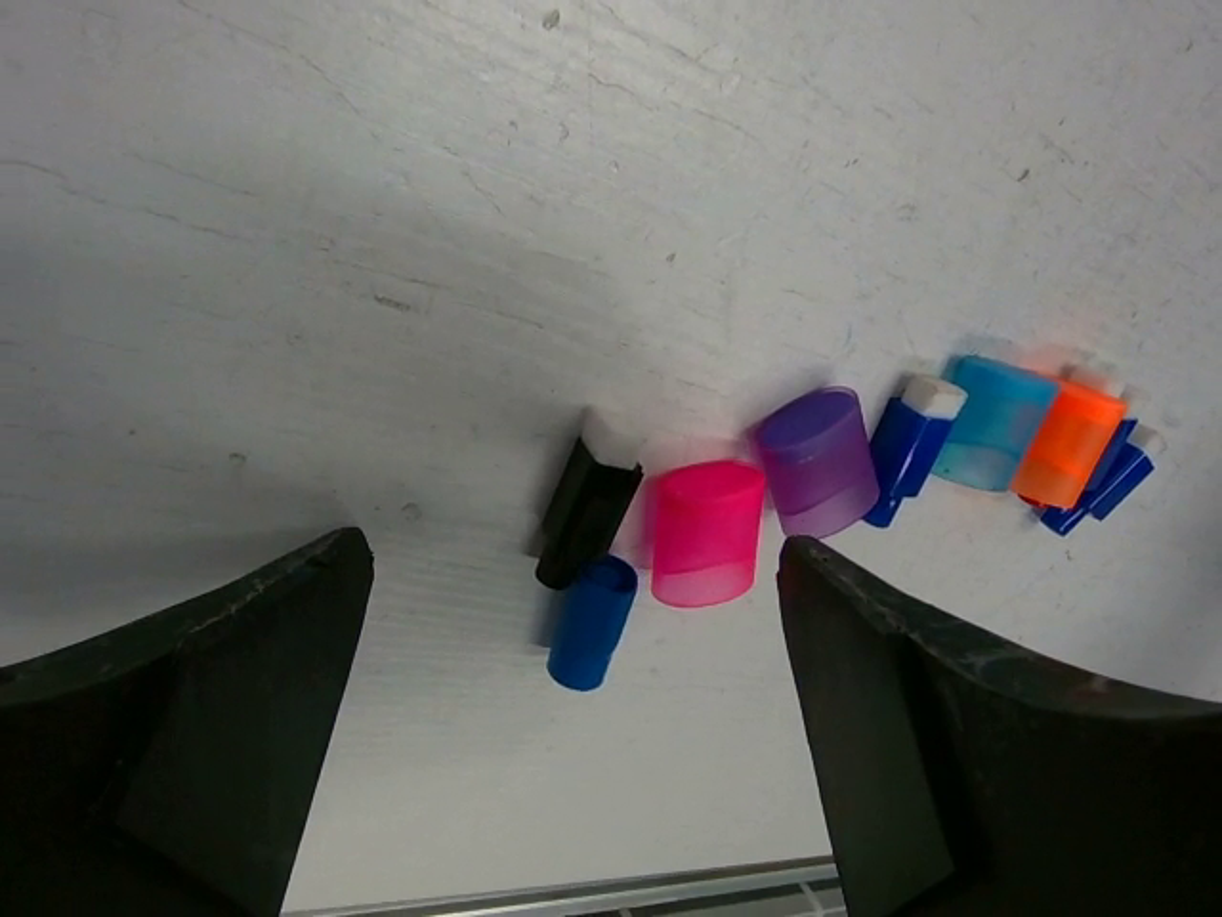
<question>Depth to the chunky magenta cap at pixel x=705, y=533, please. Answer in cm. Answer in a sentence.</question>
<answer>Relative to the camera, the chunky magenta cap at pixel x=705, y=533 sits at a depth of 16.9 centimetres.</answer>
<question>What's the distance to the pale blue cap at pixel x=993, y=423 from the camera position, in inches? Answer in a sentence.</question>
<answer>Along the camera's viewing axis, the pale blue cap at pixel x=993, y=423 is 7.4 inches out.</answer>
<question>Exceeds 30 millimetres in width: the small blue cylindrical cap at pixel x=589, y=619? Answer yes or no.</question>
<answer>no</answer>
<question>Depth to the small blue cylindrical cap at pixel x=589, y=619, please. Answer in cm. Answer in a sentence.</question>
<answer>Relative to the camera, the small blue cylindrical cap at pixel x=589, y=619 sits at a depth of 17.1 centimetres.</answer>
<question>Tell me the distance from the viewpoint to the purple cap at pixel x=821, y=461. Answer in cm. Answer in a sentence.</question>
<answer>The purple cap at pixel x=821, y=461 has a depth from the camera of 16.9 centimetres.</answer>
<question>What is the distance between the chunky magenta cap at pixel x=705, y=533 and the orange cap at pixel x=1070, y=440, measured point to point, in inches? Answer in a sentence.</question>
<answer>The distance of the chunky magenta cap at pixel x=705, y=533 from the orange cap at pixel x=1070, y=440 is about 4.1 inches.</answer>
